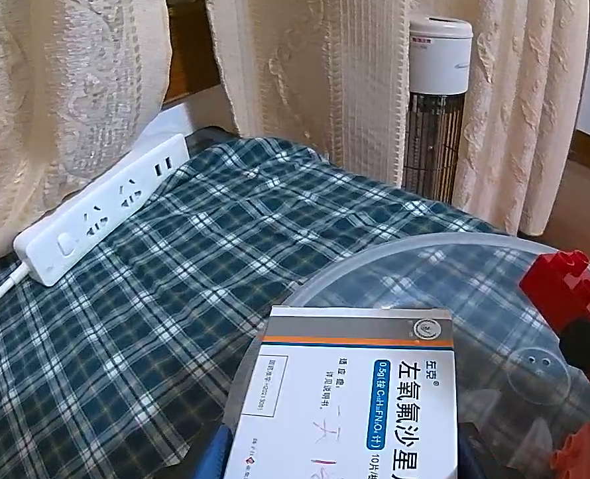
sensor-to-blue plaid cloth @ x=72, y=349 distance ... 225mm
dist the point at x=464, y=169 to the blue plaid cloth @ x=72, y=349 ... 762mm
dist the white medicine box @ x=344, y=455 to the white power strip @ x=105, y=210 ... 296mm
